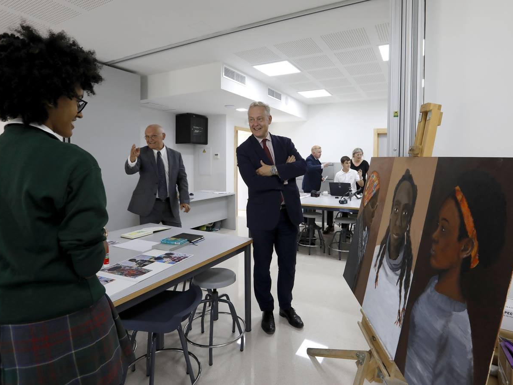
* **camera depth of the dark suit trousers at (283, 262):** 239 cm.
* **the notebook at (143, 232) distance to camera:** 240 cm.
* **the notebook at (143, 232) measured length:** 33 cm.
